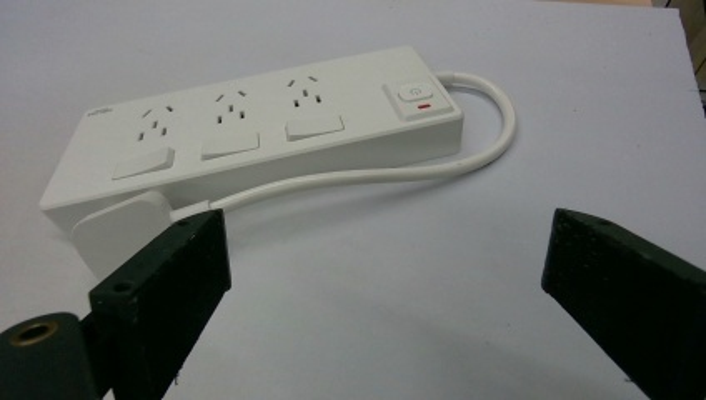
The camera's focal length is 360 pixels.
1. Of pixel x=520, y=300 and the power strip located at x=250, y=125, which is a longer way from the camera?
The power strip located at x=250, y=125, it's more distant.
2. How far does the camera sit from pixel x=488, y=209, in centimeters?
Approximately 18 centimeters.
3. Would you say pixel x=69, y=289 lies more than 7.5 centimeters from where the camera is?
Yes.
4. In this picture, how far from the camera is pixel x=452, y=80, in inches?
Roughly 9 inches.
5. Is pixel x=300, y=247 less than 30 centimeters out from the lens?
Yes.
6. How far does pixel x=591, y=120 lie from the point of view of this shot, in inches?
Close to 8 inches.
